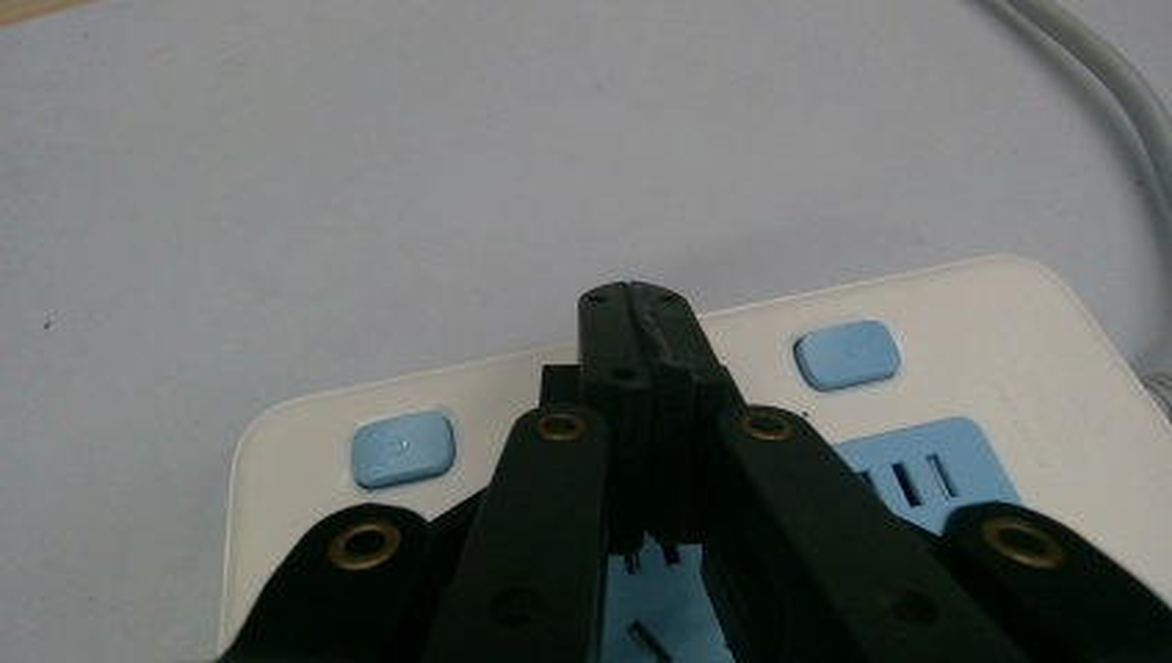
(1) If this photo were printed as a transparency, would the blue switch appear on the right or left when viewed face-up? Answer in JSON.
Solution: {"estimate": "right"}
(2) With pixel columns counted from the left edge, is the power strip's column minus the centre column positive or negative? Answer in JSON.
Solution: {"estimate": "positive"}
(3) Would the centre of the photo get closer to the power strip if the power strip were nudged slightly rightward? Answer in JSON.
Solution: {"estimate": "no"}
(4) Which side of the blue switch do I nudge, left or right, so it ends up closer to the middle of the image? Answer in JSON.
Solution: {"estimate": "right"}
